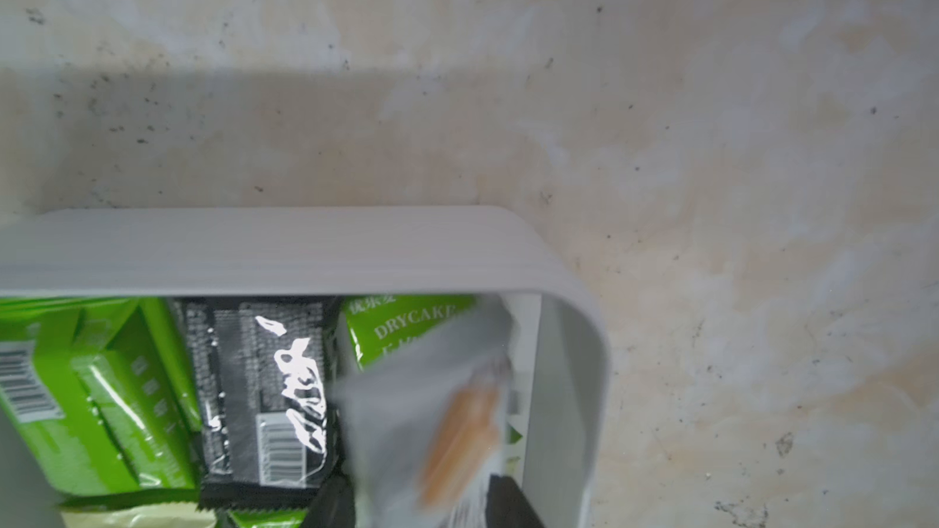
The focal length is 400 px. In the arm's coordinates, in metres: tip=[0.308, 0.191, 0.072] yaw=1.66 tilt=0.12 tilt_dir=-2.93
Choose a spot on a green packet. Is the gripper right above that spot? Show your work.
Green packet: pixel (67, 357)
Where the gripper would land: (428, 341)
Error right in the picture: about -0.104 m
Error up in the picture: about 0.014 m (measured in the arm's xy plane; from this camera angle, the point appears below the landing spot)
Picture right, in the arm's axes = (cos(yaw), sin(yaw)) = (cos(1.66), sin(1.66)) = (-0.089, 0.996)
Picture up, in the arm's axes = (-sin(yaw), cos(yaw)) = (-0.996, -0.089)
Move = error right * picture right + error up * picture up = -0.104 * (-0.089, 0.996) + 0.014 * (-0.996, -0.089) = (-0.005, -0.105) m
New position = tip + move = (0.308, 0.191) + (-0.005, -0.105) = (0.303, 0.086) m
Distance to move = sqrt((-0.005)^2 + (-0.105)^2) = 0.105 m
Lined up (within 0.02 m)? 0.105 >= 0.02, so no
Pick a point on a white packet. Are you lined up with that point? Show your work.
White packet: pixel (432, 486)
Where the gripper would land: (428, 341)
Error right in the picture: about 0.003 m
Error up in the picture: about -0.016 m
Picture right, in the arm's axes = (cos(yaw), sin(yaw)) = (cos(1.66), sin(1.66)) = (-0.089, 0.996)
Picture up, in the arm's axes = (-sin(yaw), cos(yaw)) = (-0.996, -0.089)
Move = error right * picture right + error up * picture up = 0.003 * (-0.089, 0.996) + (-0.016) * (-0.996, -0.089) = (0.016, 0.004) m
New position = tip + move = (0.308, 0.191) + (0.016, 0.004) = (0.324, 0.195) m
Distance to move = sqrt(0.016^2 + 0.004^2) = 0.016 m
Lined up (within 0.02 m)? 0.016 < 0.02, so yes
